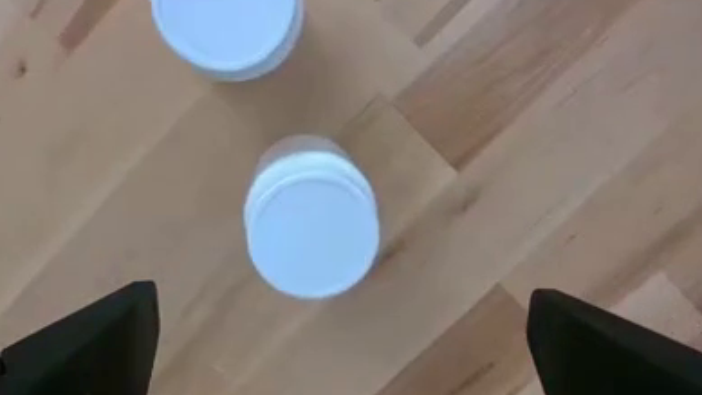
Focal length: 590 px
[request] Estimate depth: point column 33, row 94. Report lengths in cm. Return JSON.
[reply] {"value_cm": 20.8}
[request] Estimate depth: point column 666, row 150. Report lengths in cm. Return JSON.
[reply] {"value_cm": 24.0}
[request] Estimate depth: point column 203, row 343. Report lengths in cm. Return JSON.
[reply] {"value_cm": 23.5}
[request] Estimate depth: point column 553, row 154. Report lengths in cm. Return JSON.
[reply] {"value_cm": 23.5}
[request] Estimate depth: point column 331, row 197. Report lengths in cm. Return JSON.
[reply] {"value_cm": 15.6}
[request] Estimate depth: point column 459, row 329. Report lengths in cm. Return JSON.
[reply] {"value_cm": 24.6}
